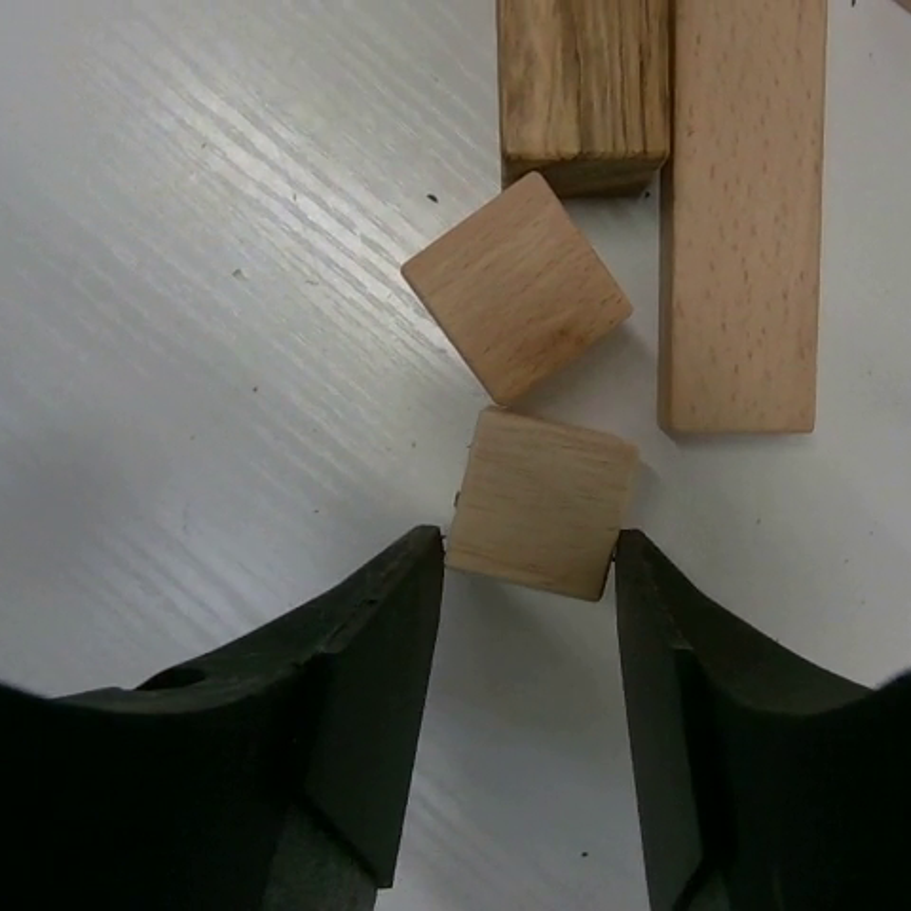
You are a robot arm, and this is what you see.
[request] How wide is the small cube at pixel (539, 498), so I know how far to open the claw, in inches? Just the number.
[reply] 1.2
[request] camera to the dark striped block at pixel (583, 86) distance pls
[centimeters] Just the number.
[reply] 12.8
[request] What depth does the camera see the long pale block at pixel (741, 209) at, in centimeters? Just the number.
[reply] 14.6
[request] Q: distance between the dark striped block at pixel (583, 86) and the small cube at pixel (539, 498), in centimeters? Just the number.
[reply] 7.2
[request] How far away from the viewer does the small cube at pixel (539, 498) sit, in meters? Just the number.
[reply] 0.134
